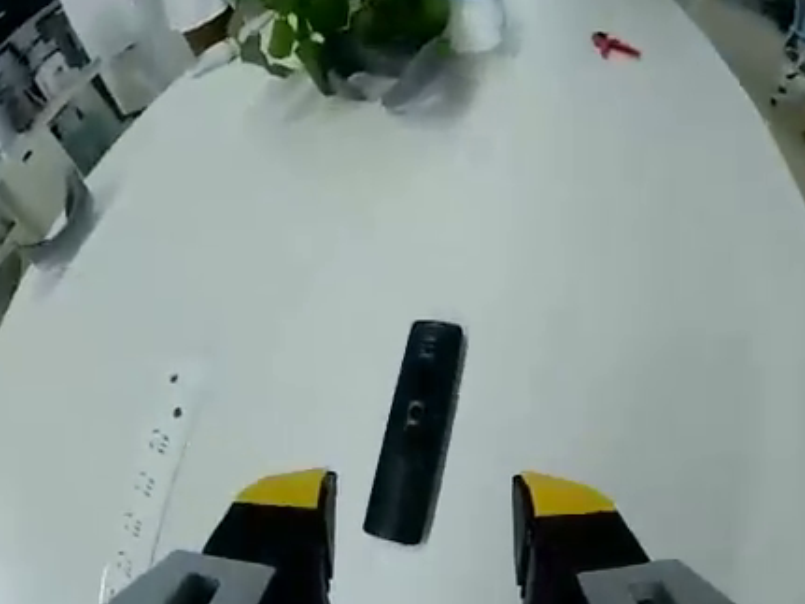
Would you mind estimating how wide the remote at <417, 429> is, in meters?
It's about 0.041 meters across.

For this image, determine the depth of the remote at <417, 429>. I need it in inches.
Somewhere near 9.3 inches.

